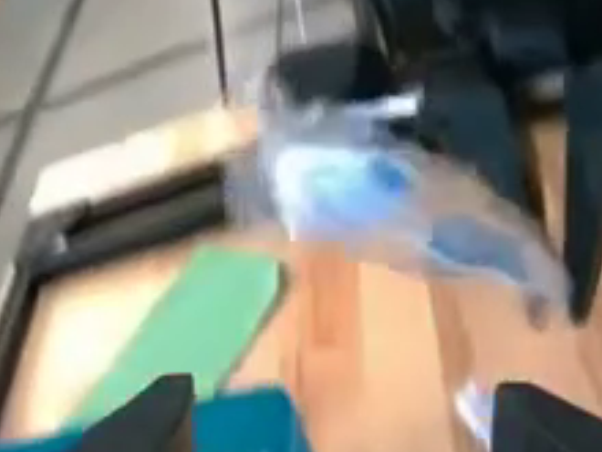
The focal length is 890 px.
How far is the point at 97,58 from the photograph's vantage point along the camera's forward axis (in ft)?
10.873

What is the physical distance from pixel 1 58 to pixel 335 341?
3.492m

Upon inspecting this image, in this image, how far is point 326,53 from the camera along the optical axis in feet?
1.017

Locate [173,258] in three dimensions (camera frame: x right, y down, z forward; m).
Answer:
(-0.099, 0.026, 0.678)

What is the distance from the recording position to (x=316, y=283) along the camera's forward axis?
59.8 cm

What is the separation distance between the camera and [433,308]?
1.772ft

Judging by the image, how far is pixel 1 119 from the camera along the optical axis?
127.73 inches

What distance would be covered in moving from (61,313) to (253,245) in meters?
0.164

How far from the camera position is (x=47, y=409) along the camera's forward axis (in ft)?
1.991

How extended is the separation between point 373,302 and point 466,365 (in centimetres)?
8.6

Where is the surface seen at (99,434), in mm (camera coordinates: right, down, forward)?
(-20, 21, 87)

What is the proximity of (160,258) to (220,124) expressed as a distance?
15.8 cm

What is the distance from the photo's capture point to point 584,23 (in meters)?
0.282

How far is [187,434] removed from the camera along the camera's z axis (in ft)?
0.307

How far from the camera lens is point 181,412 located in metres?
0.095

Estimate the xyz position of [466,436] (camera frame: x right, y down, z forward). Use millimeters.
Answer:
(86, 110, 463)
